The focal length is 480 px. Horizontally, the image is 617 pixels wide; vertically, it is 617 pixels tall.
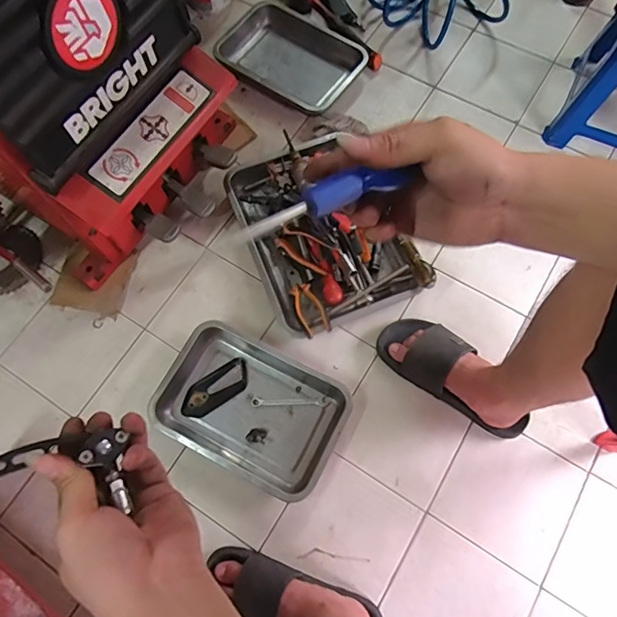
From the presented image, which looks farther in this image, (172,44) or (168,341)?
(168,341)

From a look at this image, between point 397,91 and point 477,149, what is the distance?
0.915 metres

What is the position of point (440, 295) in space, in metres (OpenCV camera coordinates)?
(0.246, -0.023, 0.891)

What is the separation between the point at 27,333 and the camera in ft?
3.053

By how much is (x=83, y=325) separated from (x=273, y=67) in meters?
0.724

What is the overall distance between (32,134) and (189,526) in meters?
0.547

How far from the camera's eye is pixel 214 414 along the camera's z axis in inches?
33.93

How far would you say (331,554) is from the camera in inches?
30.53

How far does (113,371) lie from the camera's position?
2.952 ft

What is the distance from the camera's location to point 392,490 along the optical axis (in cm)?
80.8

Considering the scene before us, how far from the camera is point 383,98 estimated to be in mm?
1113

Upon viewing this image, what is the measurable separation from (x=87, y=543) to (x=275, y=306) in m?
0.622

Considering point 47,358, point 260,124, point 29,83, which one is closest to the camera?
point 29,83

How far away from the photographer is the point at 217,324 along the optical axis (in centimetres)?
86.9

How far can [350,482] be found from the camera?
0.813m

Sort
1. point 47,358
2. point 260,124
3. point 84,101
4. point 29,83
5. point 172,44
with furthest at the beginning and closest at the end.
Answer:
point 260,124 → point 47,358 → point 172,44 → point 84,101 → point 29,83

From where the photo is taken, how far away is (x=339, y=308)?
0.864 meters

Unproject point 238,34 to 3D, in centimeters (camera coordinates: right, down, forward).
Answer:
(-17.2, -67.1, 117.2)

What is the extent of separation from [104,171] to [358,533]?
705 mm

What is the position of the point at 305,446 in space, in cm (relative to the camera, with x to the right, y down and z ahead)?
(-0.4, 24.2, 83.5)

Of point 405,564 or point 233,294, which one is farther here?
point 233,294

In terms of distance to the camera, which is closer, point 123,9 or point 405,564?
point 123,9

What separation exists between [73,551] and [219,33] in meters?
1.248
